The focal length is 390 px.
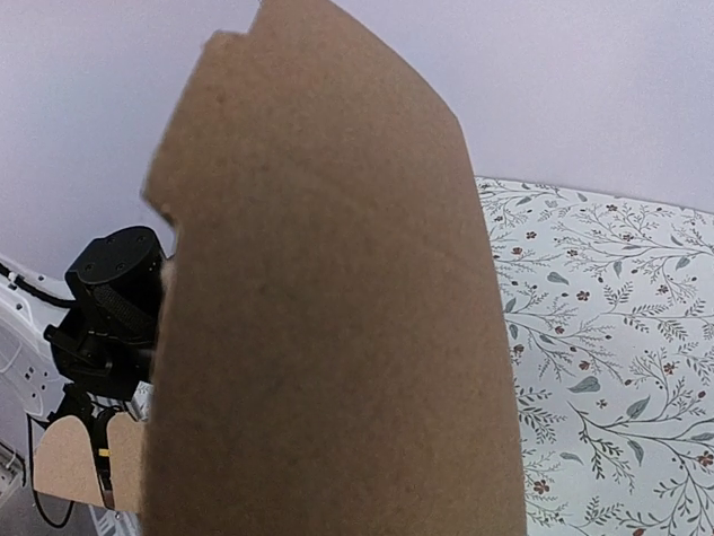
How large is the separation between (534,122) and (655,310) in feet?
1.160

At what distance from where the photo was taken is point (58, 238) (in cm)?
53.9

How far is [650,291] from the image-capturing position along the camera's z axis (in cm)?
37.0

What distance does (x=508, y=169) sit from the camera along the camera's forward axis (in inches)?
25.53

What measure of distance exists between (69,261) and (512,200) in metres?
0.791

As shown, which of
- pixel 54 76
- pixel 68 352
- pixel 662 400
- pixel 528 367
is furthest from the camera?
pixel 54 76

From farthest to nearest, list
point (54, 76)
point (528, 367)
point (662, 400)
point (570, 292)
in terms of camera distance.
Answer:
point (54, 76) > point (570, 292) > point (528, 367) > point (662, 400)

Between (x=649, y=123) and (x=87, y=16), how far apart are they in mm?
928

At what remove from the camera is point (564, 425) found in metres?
0.310

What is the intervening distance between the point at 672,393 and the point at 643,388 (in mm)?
33

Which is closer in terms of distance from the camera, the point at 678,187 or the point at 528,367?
the point at 528,367

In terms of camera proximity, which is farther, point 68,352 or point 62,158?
point 62,158

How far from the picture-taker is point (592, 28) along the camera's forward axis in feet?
1.247

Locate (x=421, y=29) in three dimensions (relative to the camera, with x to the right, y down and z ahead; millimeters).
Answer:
(110, -406, 564)

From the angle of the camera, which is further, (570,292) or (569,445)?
(570,292)

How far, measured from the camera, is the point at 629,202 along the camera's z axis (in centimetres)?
49.1

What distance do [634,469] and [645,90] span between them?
46.6cm

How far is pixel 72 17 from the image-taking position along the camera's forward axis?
17.55 inches

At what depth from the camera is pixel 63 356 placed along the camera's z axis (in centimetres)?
22.7

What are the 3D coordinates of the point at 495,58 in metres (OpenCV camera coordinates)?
(0.218, -0.329, 0.515)

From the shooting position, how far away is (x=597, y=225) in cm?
48.8

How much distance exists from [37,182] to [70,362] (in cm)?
47.5

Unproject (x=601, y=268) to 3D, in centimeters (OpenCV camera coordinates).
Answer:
(31.7, 0.0, 43.0)
